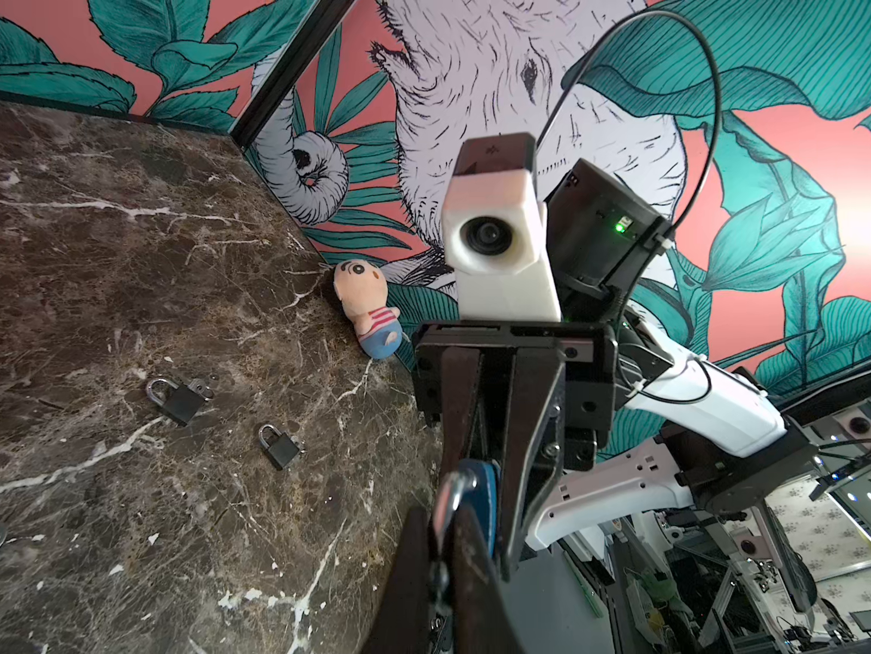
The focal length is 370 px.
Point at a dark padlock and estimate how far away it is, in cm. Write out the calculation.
Location: (183, 400)
Endpoints: (165, 378), (198, 411)
Size in the image = √((198 - 165)² + (411 - 378)²) = 47 px
Physical size ≈ 4.6 cm
Distance = focal length × physical size / size in the image = 370 × 4.6 / 47 = 36.2 cm
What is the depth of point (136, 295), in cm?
40.2
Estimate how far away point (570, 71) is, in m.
0.589
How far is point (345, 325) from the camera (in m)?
0.662
